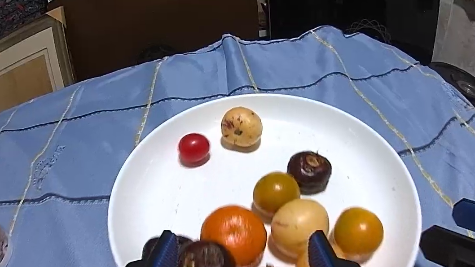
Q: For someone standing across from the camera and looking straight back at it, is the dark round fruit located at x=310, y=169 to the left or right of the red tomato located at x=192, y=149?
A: left
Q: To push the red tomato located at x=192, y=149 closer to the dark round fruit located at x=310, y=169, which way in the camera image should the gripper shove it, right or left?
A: right
